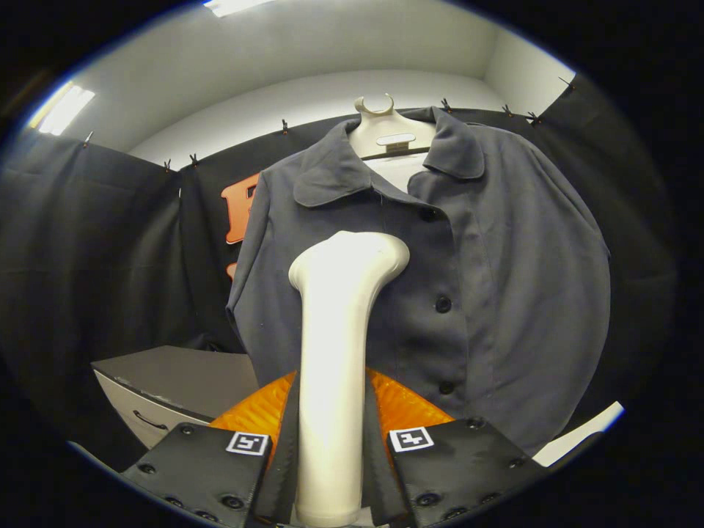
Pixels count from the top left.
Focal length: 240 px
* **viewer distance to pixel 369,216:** 244 millimetres
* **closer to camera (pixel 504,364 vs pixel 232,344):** Pixel 504,364
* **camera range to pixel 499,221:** 218 millimetres
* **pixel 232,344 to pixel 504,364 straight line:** 1134 millimetres
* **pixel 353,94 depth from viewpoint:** 1479 millimetres
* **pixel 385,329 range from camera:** 223 millimetres
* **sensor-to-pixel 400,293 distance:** 224 millimetres
